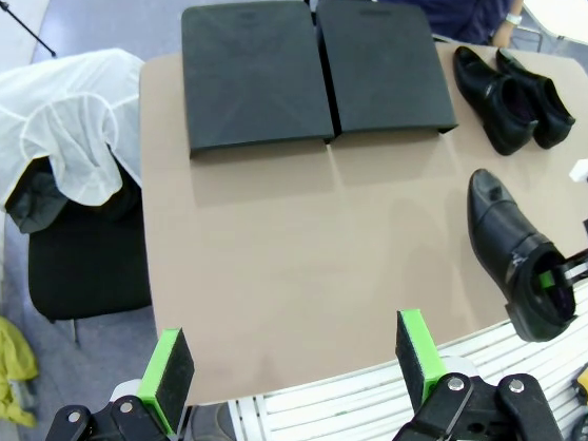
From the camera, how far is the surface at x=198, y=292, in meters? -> 0.516 meters
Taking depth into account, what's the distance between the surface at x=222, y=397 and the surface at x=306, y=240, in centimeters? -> 25.4 centimeters
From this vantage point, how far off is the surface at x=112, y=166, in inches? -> 38.2 inches
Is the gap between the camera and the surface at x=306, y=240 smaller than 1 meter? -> yep
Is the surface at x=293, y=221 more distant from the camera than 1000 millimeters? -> nope
